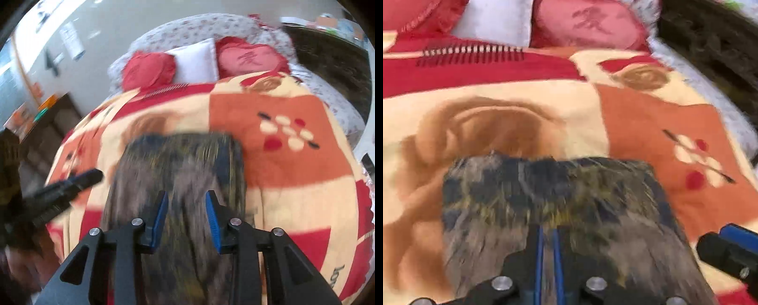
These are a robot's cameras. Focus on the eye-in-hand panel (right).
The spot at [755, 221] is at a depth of 0.32 meters.
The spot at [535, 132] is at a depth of 0.25 meters.
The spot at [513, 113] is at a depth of 0.25 meters.
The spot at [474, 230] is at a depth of 0.18 meters.
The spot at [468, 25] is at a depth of 0.56 meters.
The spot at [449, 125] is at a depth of 0.22 meters.
